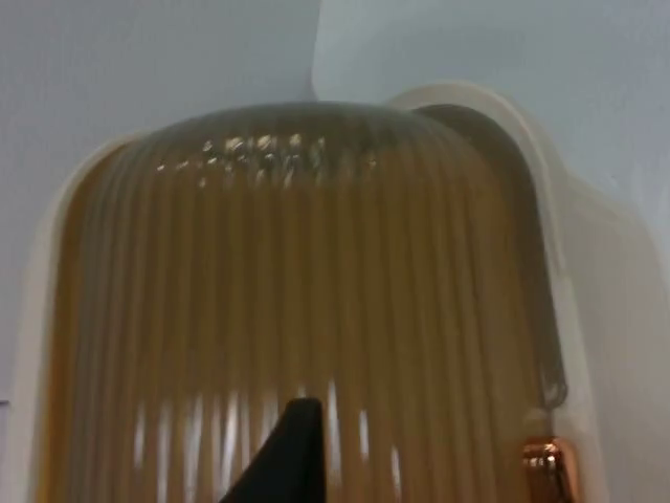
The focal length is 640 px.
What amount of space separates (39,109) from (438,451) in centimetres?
36.8

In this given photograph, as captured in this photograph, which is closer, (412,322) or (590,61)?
(412,322)

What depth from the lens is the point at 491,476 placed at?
0.622ft

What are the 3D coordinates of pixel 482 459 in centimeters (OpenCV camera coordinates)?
(4.2, 5.8, 19.0)

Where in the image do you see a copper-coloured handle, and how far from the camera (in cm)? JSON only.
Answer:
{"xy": [546, 465], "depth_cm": 19.2}

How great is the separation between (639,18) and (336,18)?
0.273 meters

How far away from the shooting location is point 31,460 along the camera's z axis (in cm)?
21.1

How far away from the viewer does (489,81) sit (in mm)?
410

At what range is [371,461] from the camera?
182 millimetres

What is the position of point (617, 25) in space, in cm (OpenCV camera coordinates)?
(15.0, -12.8, 35.0)

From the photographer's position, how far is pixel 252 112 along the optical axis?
0.787 ft

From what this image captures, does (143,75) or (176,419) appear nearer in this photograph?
(176,419)

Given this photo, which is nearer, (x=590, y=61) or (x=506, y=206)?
(x=506, y=206)

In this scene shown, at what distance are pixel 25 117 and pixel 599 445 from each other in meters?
0.395

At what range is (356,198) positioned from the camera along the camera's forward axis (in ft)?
0.693

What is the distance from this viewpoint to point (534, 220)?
21.4 cm

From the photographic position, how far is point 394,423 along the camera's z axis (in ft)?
0.610
